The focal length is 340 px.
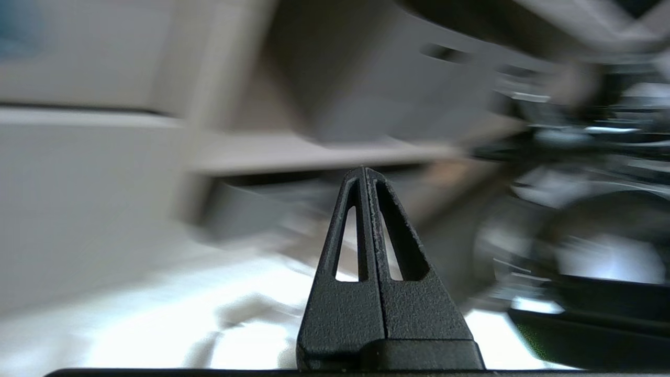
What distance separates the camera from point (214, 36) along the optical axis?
325 millimetres

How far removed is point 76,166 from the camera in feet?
1.281

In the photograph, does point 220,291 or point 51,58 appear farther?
point 220,291

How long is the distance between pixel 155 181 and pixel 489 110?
707 mm

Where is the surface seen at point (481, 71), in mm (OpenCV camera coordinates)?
(278, -230, 648)

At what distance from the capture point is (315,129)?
27.48 inches

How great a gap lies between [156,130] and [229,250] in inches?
21.45

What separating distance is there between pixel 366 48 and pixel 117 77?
0.356 meters

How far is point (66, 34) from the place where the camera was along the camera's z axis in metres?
0.282

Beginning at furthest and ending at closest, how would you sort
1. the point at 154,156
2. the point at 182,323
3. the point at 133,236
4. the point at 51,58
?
the point at 182,323 → the point at 133,236 → the point at 154,156 → the point at 51,58

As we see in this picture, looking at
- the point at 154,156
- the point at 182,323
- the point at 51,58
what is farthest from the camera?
the point at 182,323

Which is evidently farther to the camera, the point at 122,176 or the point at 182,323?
the point at 182,323

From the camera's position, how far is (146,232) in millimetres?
575

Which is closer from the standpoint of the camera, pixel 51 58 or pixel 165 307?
pixel 51 58

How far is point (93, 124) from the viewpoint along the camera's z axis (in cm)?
35.3

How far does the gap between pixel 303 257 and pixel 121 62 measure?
0.773 m

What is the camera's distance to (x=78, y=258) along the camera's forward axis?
1.843 ft

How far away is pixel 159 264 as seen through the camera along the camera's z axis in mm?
703

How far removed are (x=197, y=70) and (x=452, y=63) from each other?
43.0 centimetres

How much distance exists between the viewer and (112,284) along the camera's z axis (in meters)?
0.700

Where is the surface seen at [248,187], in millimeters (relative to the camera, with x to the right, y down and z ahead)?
(-172, -10, 687)

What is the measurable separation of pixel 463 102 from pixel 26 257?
0.810 meters

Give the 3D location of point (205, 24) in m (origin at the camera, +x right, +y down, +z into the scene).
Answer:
(-0.118, -0.154, 0.312)
